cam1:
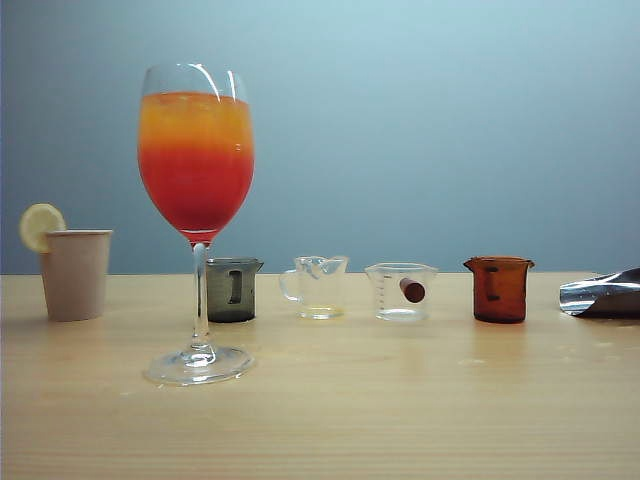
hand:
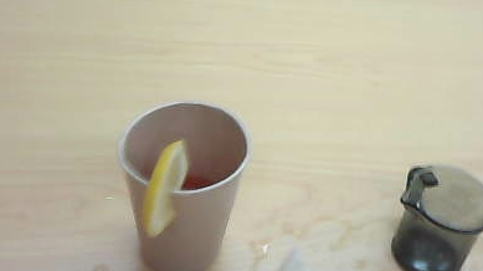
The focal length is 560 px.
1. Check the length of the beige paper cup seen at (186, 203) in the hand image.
roughly 0.109 metres
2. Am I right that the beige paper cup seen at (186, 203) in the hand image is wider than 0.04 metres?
yes
